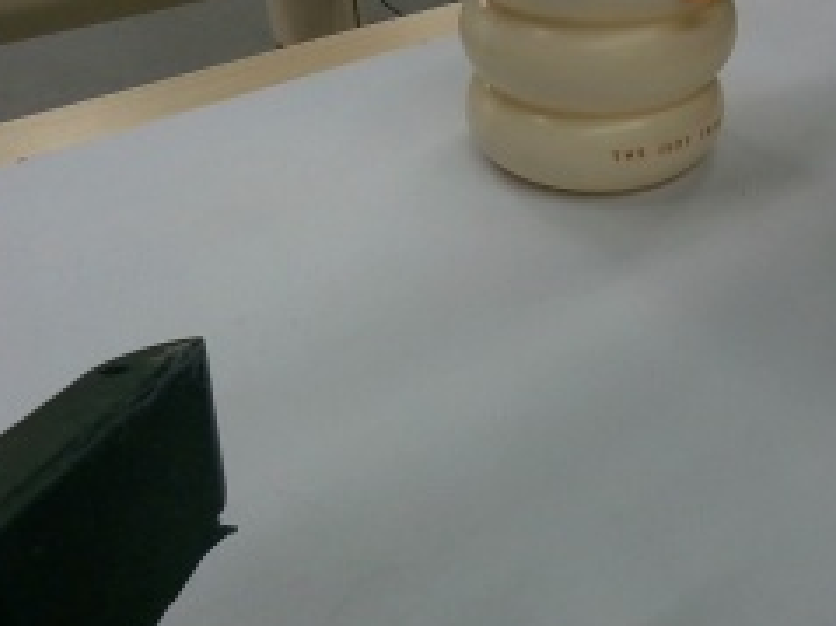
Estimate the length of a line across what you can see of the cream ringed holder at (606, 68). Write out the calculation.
Physical size ≈ 9.5 cm
Edge pixels: (463, 41), (732, 41)
Size in the image = 732 − 463 = 269 px
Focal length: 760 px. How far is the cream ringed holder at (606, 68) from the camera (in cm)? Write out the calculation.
Distance from the camera = focal length × physical size ÷ size in the image = 760 × 9.5 ÷ 269 = 26.8 cm
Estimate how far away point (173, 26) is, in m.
1.904
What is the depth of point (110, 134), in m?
0.341
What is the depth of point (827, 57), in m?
0.386
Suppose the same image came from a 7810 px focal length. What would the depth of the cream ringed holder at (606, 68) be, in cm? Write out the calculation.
Distance from the camera = focal length × physical size ÷ size in the image = 7810 × 9.5 ÷ 269 = 275.8 cm
